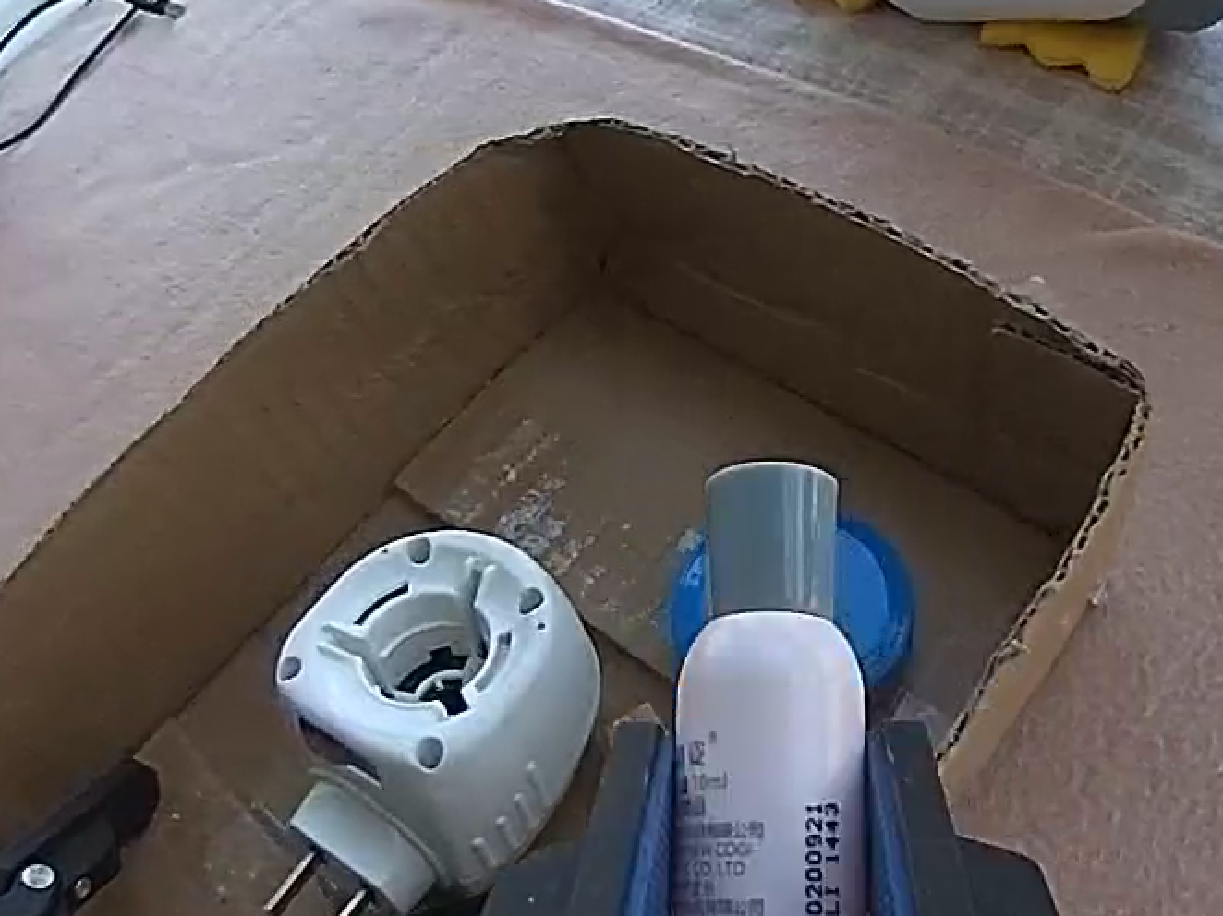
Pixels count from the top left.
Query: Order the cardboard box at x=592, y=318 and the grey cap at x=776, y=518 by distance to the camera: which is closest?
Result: That's the grey cap.
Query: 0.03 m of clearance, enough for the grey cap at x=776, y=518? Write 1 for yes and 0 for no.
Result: 1
